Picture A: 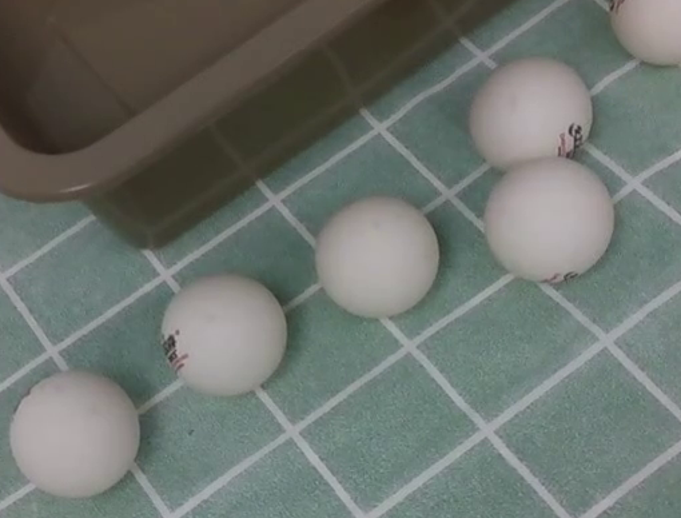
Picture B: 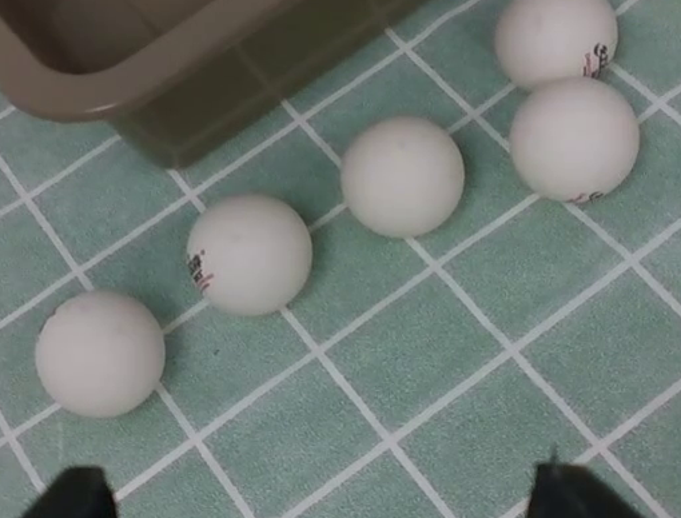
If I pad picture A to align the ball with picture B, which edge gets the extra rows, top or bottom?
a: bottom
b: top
a
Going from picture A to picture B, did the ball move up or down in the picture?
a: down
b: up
b
